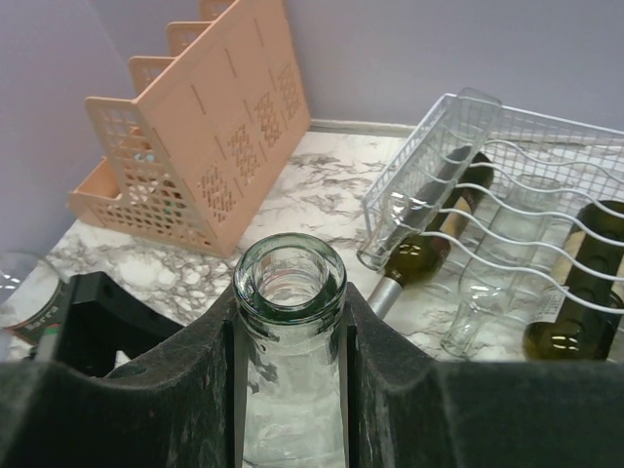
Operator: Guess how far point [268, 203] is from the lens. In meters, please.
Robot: 0.689 m
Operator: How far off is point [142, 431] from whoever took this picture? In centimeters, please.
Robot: 5.3 cm
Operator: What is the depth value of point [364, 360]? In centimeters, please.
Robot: 8.4 cm
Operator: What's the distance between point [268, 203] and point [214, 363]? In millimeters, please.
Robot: 607 mm
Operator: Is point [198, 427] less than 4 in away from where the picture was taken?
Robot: Yes
